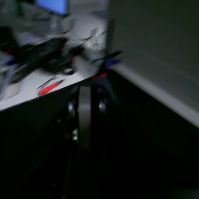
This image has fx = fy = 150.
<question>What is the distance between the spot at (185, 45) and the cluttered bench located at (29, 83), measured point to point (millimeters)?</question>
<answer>556</answer>
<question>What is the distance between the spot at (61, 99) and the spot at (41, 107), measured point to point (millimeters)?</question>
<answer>72</answer>
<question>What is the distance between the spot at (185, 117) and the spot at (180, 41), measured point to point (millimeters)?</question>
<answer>230</answer>
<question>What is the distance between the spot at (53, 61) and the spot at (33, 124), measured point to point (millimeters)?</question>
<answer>328</answer>
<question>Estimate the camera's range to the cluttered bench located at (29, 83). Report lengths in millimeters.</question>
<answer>592</answer>
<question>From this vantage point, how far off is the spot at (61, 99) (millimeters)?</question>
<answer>527</answer>
